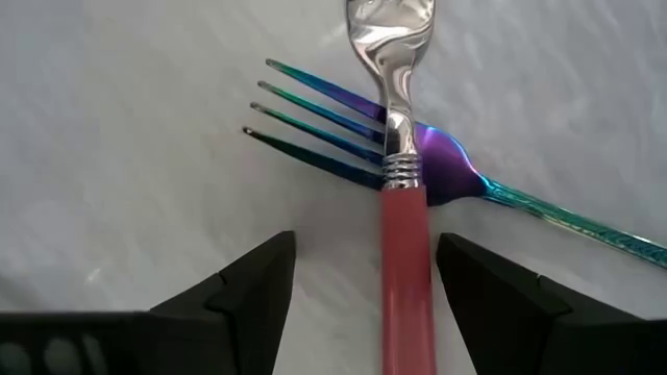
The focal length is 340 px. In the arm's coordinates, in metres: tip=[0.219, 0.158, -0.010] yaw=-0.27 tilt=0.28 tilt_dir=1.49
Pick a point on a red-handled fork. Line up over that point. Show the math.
Red-handled fork: pixel (403, 259)
Where the gripper would land: (370, 248)
Gap right in the image ≈ 0.009 m
Gap up in the image ≈ 0.000 m
Image right, in the arm's axes = (cos(yaw), sin(yaw)) = (cos(-0.27), sin(-0.27)) = (0.964, -0.267)
Image up, in the arm's axes = (-sin(yaw), cos(yaw)) = (0.267, 0.964)
Move = gap right · image right + gap up · image up = 0.009 · (0.964, -0.267) + 0.000 · (0.267, 0.964) = (0.009, -0.002) m
Target = tip + move = (0.219, 0.158) + (0.009, -0.002) = (0.228, 0.156) m
Length of the move = √(0.009² + (-0.002)²) = 0.009 m
Lined up before moving (within 0.02 m)? 0.009 < 0.02, so yes
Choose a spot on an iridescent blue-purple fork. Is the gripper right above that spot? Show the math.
Iridescent blue-purple fork: pixel (446, 167)
Where the gripper would land: (370, 248)
Gap right in the image ≈ 0.023 m
Gap up in the image ≈ 0.026 m
Image right, in the arm's axes = (cos(yaw), sin(yaw)) = (cos(-0.27), sin(-0.27)) = (0.964, -0.267)
Image up, in the arm's axes = (-sin(yaw), cos(yaw)) = (0.267, 0.964)
Move = gap right · image right + gap up · image up = 0.023 · (0.964, -0.267) + 0.026 · (0.267, 0.964) = (0.029, 0.019) m
Target = tip + move = (0.219, 0.158) + (0.029, 0.019) = (0.248, 0.177) m
Length of the move = √(0.029² + 0.019²) = 0.035 m
Lined up (within 0.02 m)? 0.035 ≥ 0.02, so no
